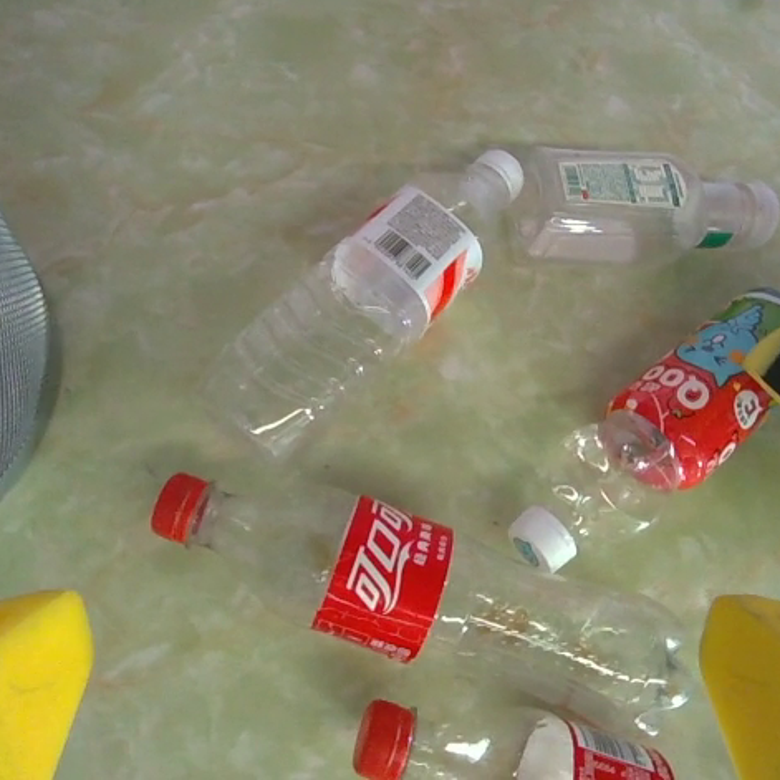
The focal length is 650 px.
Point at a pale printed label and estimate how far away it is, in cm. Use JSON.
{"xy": [643, 182], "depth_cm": 36.9}
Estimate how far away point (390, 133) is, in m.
0.43
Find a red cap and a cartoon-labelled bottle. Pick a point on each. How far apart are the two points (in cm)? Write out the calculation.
Red cap: at (385, 734), depth ≈ 26.2 cm
Cartoon-labelled bottle: at (683, 416), depth ≈ 32.1 cm
Difference across the image ≈ 19.4 cm
Depth difference = 32.1 − 26.2 = 5.9 cm
Total distance = √(difference across the image² + depth difference²) = √(19.4² + 5.9²) = 20.3 cm
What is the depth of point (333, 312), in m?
0.31
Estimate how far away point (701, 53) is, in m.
0.50
